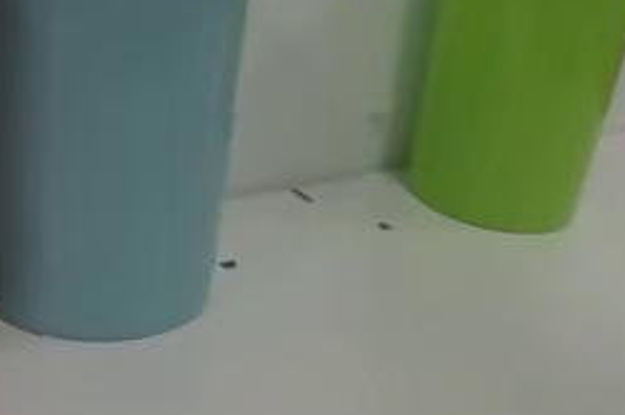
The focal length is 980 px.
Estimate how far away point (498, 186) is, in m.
0.796
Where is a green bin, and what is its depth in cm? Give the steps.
Position in the image: (523, 63)
Edges: (431, 55), (609, 99)
Apparent size = sqrt((609 - 431)**2 + (99 - 55)**2) = 183 px
Physical size ~ 14.5 cm
Depth = focal length * physical size / apparent size = 980 * 14.5 / 183 = 77.7 cm
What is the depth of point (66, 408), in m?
0.522
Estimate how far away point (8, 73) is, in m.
0.509
